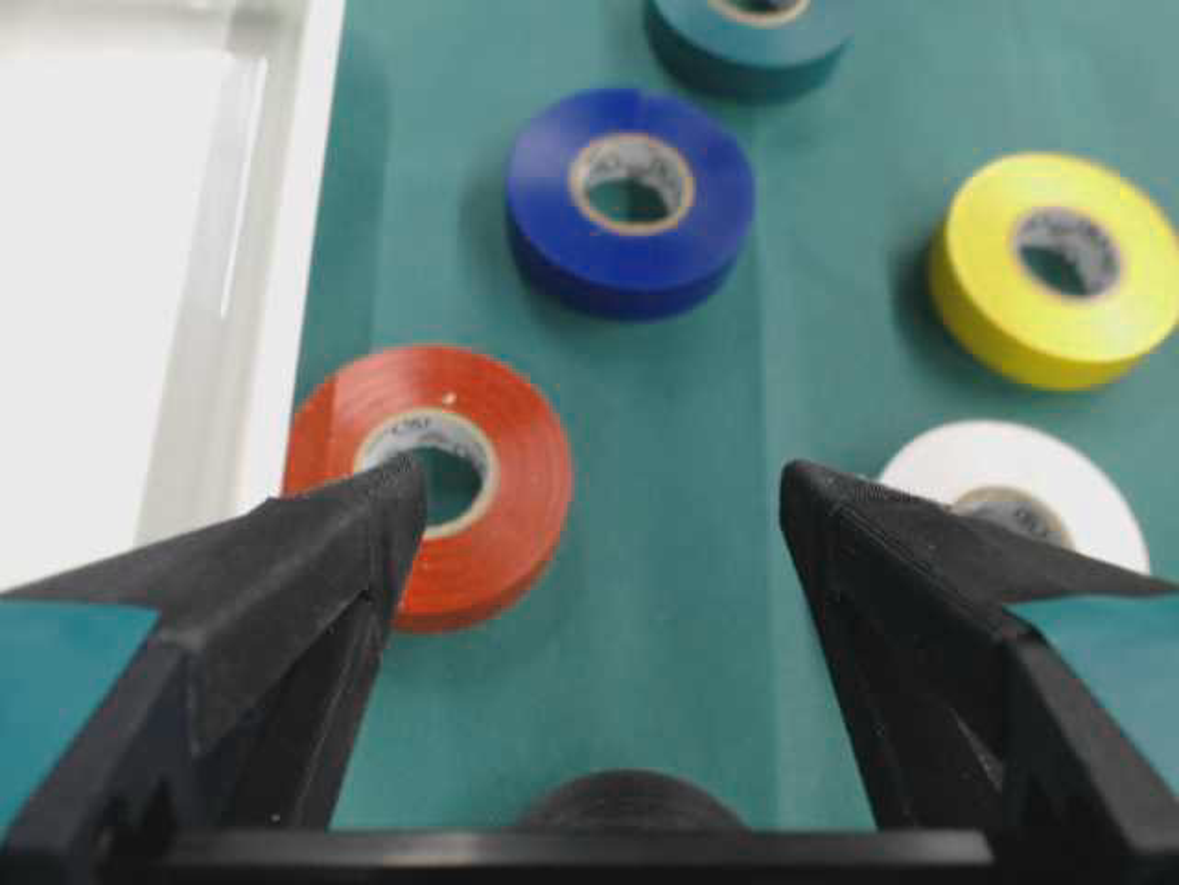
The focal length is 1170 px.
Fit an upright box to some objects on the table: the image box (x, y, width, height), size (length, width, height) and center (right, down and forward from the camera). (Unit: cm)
1. blue tape roll: [507, 88, 246, 231]; [7.2, 7.1, 1.9]; [1.1, -7.0, 35.3] cm

